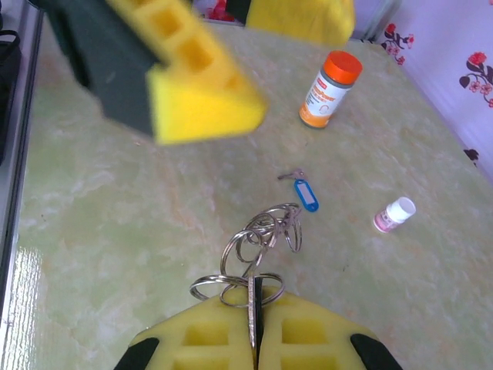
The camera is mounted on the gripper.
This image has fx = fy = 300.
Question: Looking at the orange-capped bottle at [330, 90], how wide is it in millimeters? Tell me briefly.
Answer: Around 49 millimeters across.

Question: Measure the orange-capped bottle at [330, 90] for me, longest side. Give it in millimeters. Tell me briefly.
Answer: Estimated 114 millimeters.

